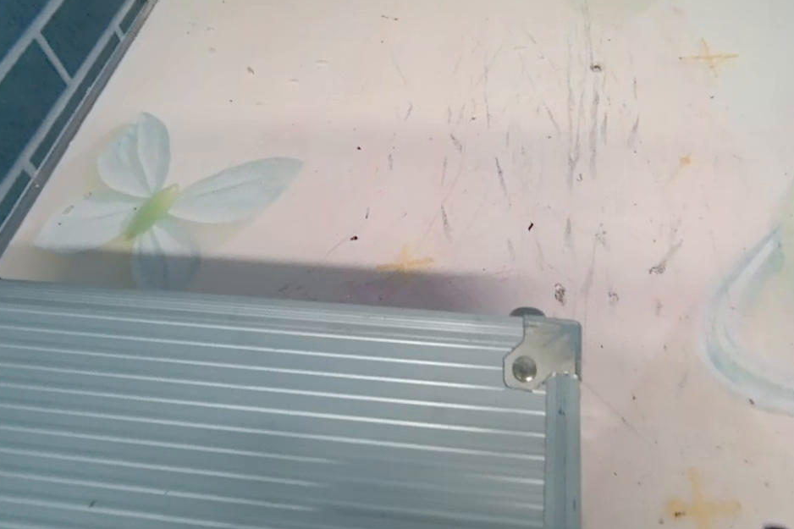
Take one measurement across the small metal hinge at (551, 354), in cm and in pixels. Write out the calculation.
Real size: about 1.8 cm
Edges: (510, 351), (579, 356)
Size in the image = sqrt((579 - 510)^2 + (356 - 351)^2) = 69 px
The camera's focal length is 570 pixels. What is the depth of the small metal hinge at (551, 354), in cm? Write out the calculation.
Distance = focal length * real size / size in the image = 570 * 1.8 / 69 = 14.9 cm
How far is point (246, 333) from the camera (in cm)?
16.1
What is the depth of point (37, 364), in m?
0.16
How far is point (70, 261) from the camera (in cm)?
24.2
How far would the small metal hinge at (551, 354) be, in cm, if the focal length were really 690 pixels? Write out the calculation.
Distance = focal length * real size / size in the image = 690 * 1.8 / 69 = 18.0 cm
